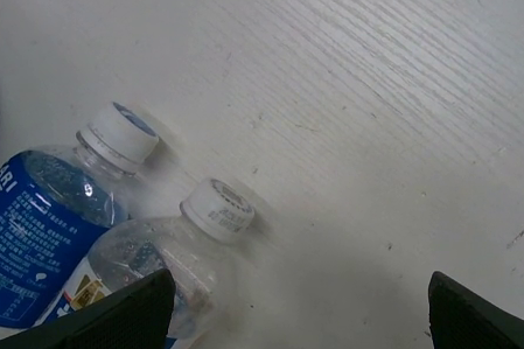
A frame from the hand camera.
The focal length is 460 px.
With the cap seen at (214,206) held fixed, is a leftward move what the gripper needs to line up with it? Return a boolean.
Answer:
true
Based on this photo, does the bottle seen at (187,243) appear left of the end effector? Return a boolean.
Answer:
true
